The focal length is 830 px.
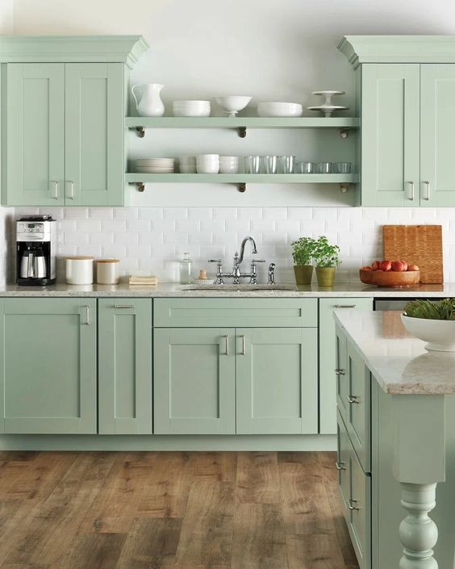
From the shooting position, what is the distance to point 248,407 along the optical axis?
4.93 metres

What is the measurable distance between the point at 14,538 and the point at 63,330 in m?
1.51

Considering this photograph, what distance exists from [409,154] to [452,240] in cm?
77

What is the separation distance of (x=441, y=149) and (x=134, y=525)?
291cm

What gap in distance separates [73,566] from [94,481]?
3.55ft

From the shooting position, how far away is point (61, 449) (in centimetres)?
504

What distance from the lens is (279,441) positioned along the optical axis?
16.5 feet

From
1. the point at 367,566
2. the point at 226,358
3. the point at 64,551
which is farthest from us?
the point at 226,358

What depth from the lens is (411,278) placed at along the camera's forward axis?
5.13 metres

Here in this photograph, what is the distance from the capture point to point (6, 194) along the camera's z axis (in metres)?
5.13

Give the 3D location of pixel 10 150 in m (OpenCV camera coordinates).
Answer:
(-1.34, -0.83, 5.11)

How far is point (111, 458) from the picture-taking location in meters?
4.90

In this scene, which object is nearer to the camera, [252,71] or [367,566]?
[367,566]

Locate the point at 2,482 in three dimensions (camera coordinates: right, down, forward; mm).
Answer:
(-1216, 1066, 4465)

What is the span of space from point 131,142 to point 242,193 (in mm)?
805

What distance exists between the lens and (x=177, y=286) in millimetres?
5312

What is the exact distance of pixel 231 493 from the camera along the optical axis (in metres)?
4.27

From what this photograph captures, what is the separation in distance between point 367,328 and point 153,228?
2.48m

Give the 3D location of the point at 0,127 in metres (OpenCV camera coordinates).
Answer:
(-1.41, -0.97, 5.12)

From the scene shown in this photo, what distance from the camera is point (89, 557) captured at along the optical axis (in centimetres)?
348

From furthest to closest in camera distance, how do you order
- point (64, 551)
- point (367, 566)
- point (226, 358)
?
1. point (226, 358)
2. point (64, 551)
3. point (367, 566)
